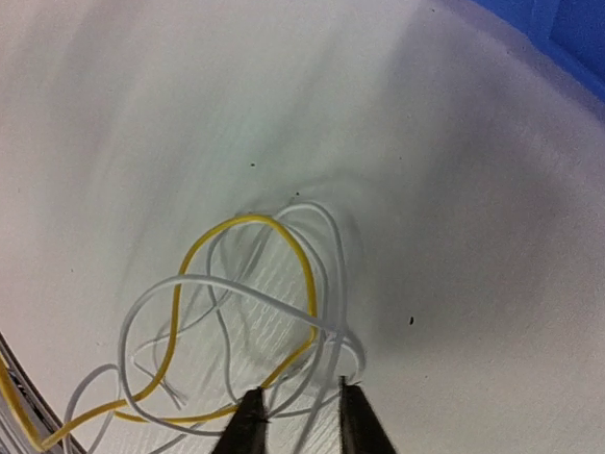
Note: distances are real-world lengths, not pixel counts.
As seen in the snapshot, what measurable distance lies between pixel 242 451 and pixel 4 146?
0.824ft

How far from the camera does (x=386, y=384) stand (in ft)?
0.337

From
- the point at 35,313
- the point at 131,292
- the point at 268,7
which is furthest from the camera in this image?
the point at 35,313

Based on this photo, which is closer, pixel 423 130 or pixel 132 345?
pixel 423 130

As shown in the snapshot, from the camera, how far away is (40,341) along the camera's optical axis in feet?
0.549

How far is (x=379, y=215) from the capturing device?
0.104 metres

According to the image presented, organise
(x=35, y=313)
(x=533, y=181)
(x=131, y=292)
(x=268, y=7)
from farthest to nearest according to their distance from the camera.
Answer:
(x=35, y=313)
(x=131, y=292)
(x=268, y=7)
(x=533, y=181)

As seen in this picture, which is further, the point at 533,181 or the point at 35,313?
the point at 35,313

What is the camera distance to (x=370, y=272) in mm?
105

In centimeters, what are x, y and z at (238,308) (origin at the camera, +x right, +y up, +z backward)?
(-2.2, -2.8, -12.0)

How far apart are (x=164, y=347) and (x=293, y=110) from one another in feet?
0.338

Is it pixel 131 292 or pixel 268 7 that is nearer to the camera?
pixel 268 7

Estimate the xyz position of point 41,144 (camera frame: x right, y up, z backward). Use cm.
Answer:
(-15.1, 4.7, -16.5)

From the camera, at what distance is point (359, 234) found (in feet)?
0.348

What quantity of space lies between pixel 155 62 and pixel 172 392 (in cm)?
13.9

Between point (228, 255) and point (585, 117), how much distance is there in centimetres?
12.6

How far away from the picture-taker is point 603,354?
7.9 centimetres

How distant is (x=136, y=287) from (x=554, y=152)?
0.159m

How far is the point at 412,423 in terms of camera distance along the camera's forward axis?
100 millimetres

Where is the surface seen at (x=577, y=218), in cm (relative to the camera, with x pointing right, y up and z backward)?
(8.1, 0.2, -8.4)

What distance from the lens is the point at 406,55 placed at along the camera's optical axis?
101 millimetres

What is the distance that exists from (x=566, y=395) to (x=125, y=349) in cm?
17.1

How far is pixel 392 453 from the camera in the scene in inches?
2.39
